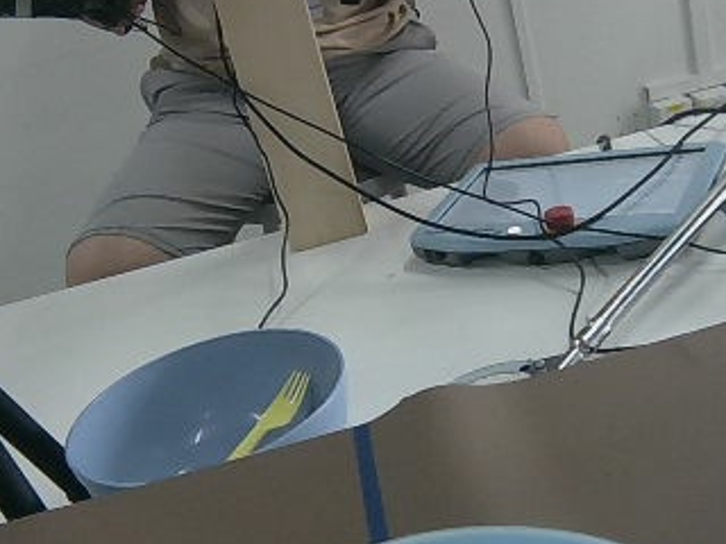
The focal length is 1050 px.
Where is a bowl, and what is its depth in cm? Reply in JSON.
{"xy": [178, 413], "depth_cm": 78.4}
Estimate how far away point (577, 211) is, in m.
1.041
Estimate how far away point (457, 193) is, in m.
1.165
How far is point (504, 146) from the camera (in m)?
1.312
